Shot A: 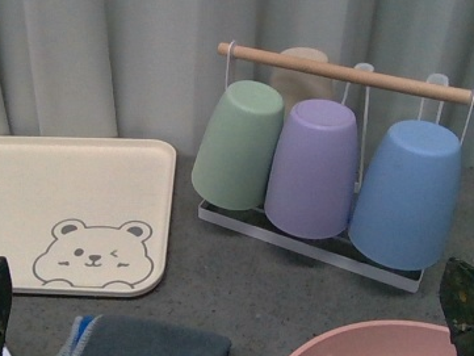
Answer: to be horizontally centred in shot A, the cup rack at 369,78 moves left.
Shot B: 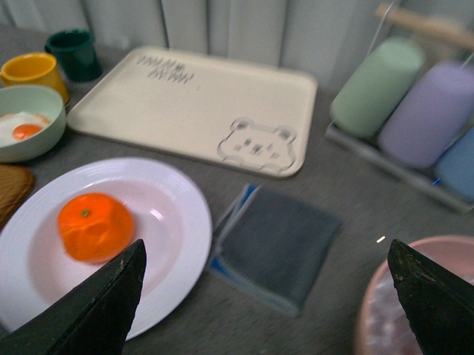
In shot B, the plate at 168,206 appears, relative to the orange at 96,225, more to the right.
